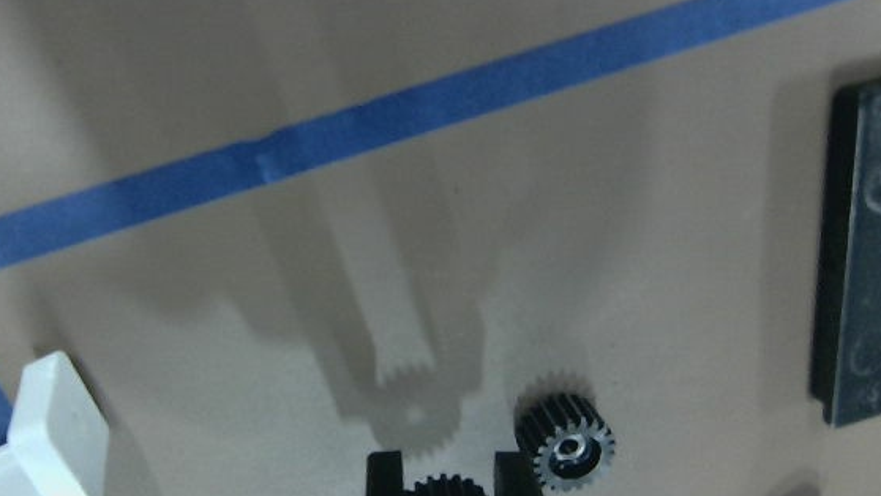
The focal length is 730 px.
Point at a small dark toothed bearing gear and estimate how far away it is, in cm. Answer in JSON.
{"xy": [564, 433], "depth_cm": 17.0}
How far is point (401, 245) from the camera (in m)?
0.155
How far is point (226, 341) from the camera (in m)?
0.156
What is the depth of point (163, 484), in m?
0.166
